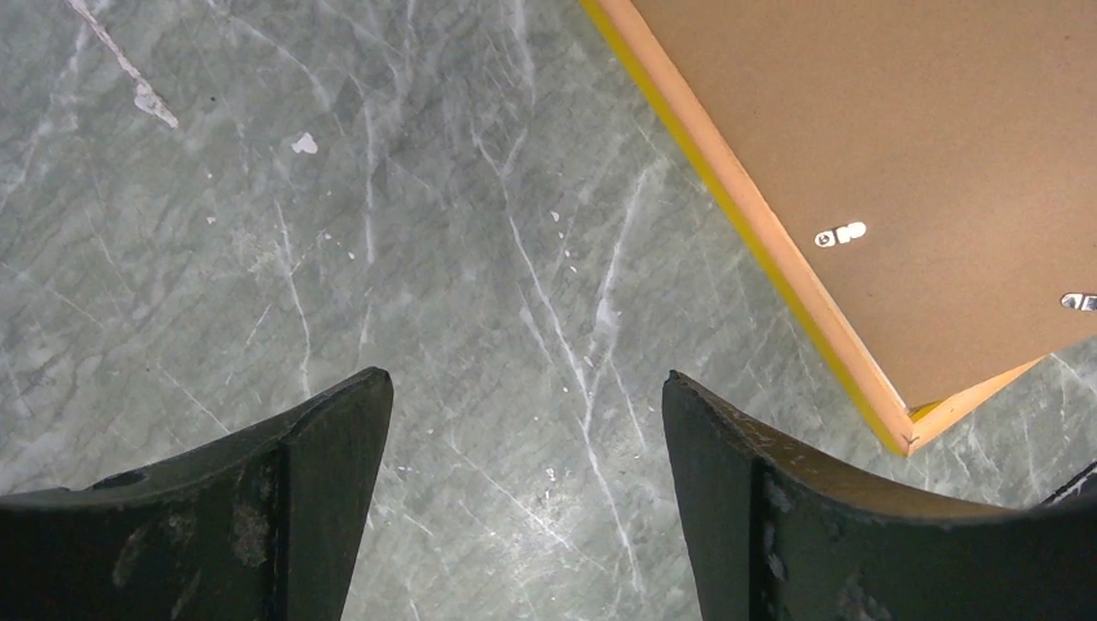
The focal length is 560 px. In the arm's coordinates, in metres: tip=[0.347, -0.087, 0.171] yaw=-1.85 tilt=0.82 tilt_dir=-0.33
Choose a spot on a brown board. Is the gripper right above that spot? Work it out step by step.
Brown board: pixel (901, 110)
Spot straight below the gripper: (521, 327)
Gap right in the picture ≈ 0.185 m
Gap up in the picture ≈ 0.111 m
Picture right, in the arm's axes = (cos(yaw), sin(yaw)) = (cos(-1.85), sin(-1.85)) = (-0.276, -0.961)
Picture up, in the arm's axes = (-sin(yaw), cos(yaw)) = (0.961, -0.276)
Move = gap right × picture right + gap up × picture up = 0.185 × (-0.276, -0.961) + 0.111 × (0.961, -0.276) = (0.056, -0.208) m
New position = tip + move = (0.347, -0.087) + (0.056, -0.208) = (0.403, -0.295) m
Distance to move = √(0.056² + (-0.208)²) = 0.215 m
Lined up (within 0.02 m)? 0.215 ≥ 0.02, so no
